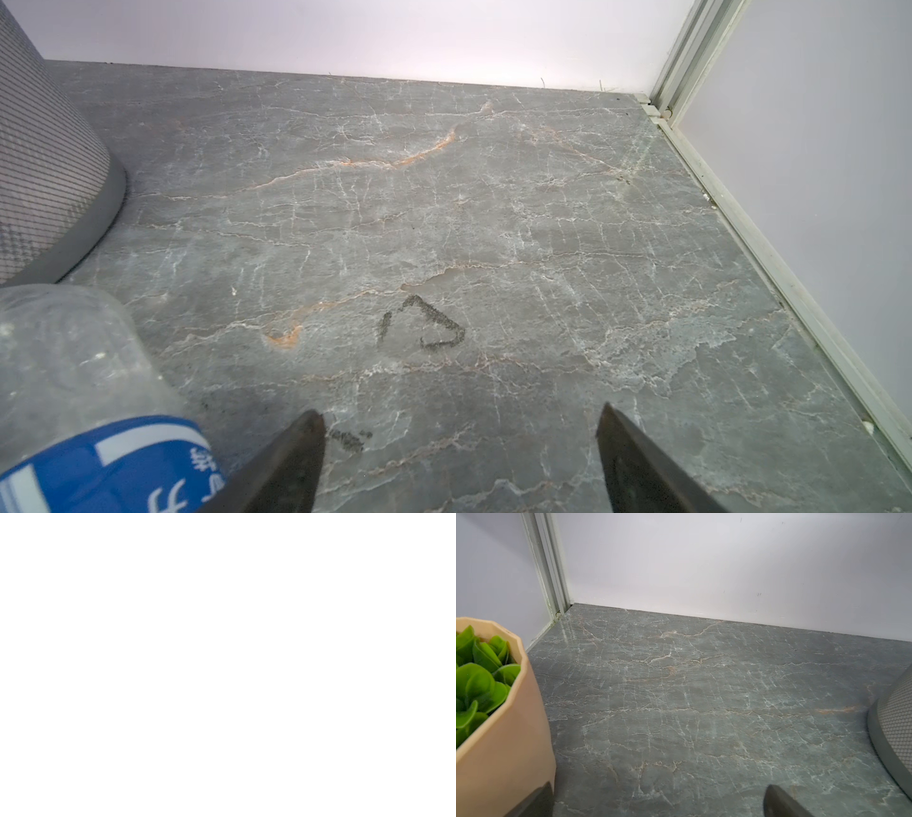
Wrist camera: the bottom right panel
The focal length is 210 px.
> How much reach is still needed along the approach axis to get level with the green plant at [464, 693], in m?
0.038
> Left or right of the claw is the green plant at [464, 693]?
left
